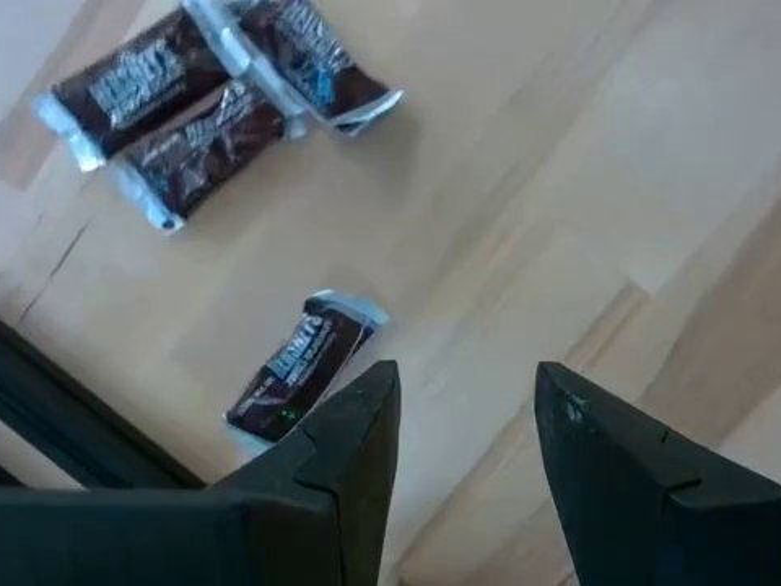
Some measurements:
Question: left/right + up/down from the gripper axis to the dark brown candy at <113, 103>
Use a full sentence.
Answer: The sideways and vertical offset from the gripper's axis to the dark brown candy at <113, 103> is 12.8 cm left and 5.7 cm up.

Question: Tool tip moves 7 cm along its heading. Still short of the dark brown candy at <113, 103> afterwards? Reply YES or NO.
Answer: YES.

